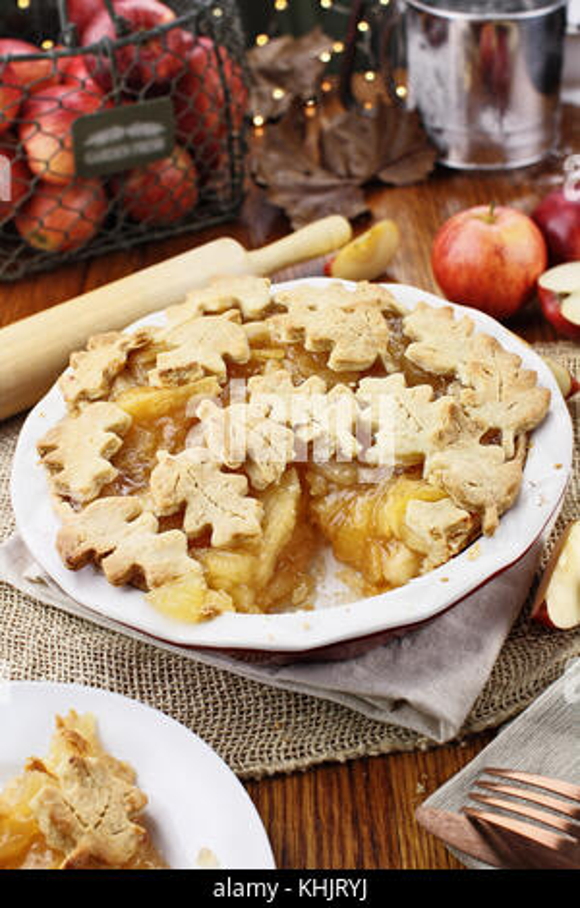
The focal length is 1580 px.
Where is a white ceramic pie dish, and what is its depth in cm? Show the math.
Position in the image: (325, 615)
Edges: (47, 572), (561, 503)
Span in the image = √((561 - 47)² + (572 - 503)²) = 519 px
Real span ≈ 23.9 cm
Distance = focal length × real span / span in the image = 1580 × 23.9 / 519 = 72.8 cm
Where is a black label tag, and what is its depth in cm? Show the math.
Position in the image: (124, 138)
Edges: (74, 153), (174, 120)
Span in the image = √((174 - 74)² + (153 - 120)²) = 105 px
Real span ≈ 6.8 cm
Distance = focal length × real span / span in the image = 1580 × 6.8 / 105 = 102.3 cm
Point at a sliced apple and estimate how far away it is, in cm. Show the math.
Position in the image: (366, 254)
Edges: (329, 277), (397, 230)
Span in the image = √((397 - 329)² + (277 - 230)²) = 83 px
Real span ≈ 5.2 cm
Distance = focal length × real span / span in the image = 1580 × 5.2 / 83 = 99.0 cm
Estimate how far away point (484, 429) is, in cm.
77.8
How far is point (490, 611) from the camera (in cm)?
76.2
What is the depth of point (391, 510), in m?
0.75
